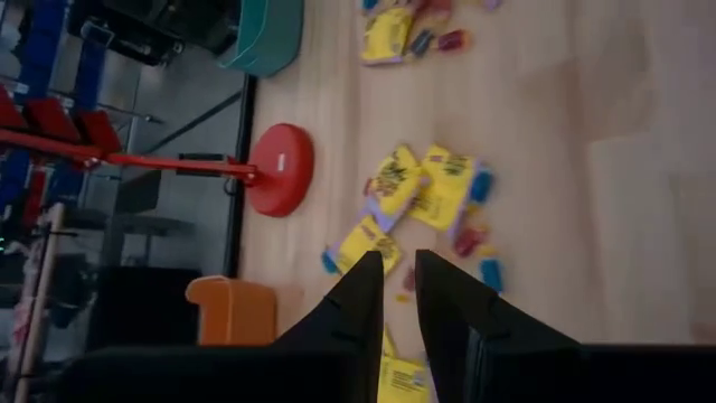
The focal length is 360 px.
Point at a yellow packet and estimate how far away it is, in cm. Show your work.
Location: (394, 186)
Endpoints: (378, 200), (417, 161)
Span in pixels = √((417 - 378)² + (200 - 161)²) = 55 px
True span ≈ 6.0 cm
Depth = focal length · true span / span in pixels = 360 · 6.0 / 55 = 39.3 cm
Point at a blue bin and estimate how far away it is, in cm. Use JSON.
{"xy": [272, 17], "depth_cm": 56.0}
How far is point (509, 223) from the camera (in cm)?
31.9
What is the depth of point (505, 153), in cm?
33.4
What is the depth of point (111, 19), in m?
3.20
